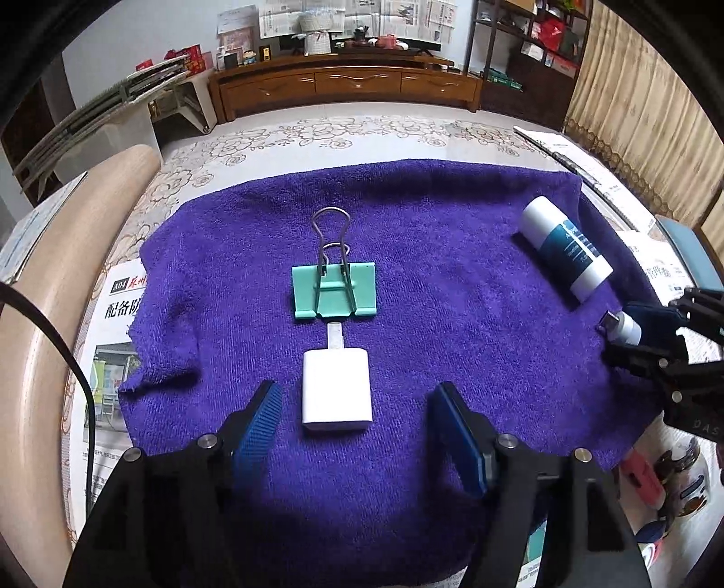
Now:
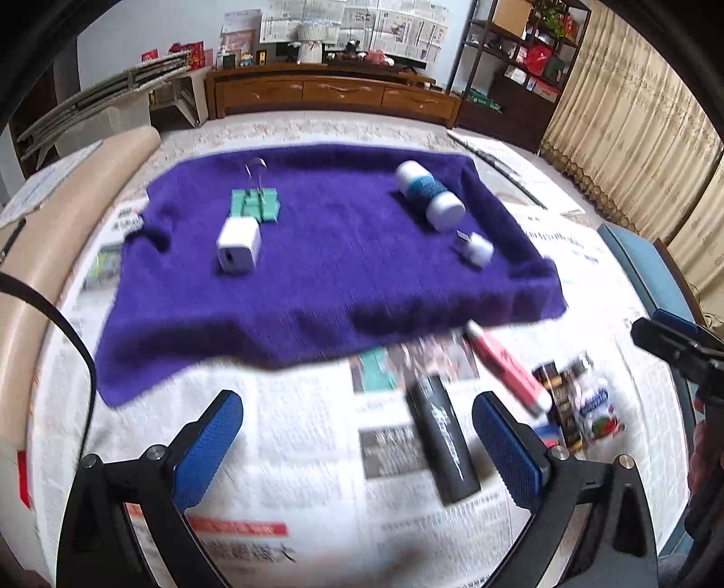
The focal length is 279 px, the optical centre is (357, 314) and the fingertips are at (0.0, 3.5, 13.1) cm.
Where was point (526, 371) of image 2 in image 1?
[654, 477]
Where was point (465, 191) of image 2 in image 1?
[584, 227]
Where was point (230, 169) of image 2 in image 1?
[267, 208]
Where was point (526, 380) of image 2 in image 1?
[653, 486]
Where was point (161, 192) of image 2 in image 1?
[163, 272]
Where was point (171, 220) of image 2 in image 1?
[190, 323]
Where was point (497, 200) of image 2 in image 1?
[623, 244]
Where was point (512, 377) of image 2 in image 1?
[646, 490]
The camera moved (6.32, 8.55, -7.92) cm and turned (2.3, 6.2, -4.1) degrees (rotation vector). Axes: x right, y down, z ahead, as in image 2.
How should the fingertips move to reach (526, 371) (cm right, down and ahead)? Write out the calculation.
Same point in image 1: (654, 477)
Lens distortion: too large to triangulate
Estimated depth: about 16.8 cm
Right of the camera: about 11.9 cm
Down from the camera: about 4.0 cm
Offset = (right, down, depth) - fingertips = (11.9, 4.0, 16.8) - (0.0, 3.5, 13.1) = (11.9, 0.5, 3.7) cm
Would the fingertips close on that exact spot? no
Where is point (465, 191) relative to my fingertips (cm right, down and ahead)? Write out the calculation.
Same point in image 1: (584, 227)
Lens distortion: too large to triangulate
Estimated depth: about 27.9 cm
Right of the camera: about 12.4 cm
Down from the camera: about -14.1 cm
Offset = (right, down, depth) - fingertips = (12.4, -14.1, 27.9) - (0.0, 3.5, 13.1) = (12.4, -17.6, 14.8) cm
Would the fingertips close on that exact spot? no
